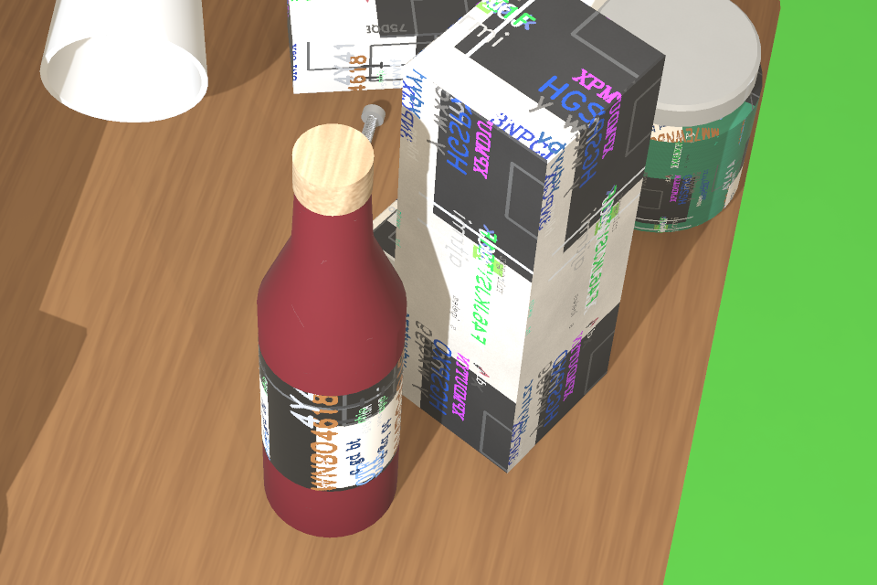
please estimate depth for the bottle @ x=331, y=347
~88.8 centimetres
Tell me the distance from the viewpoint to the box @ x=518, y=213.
~88.1 centimetres
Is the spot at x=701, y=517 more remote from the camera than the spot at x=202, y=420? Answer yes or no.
yes
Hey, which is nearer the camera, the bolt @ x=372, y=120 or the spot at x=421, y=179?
the spot at x=421, y=179
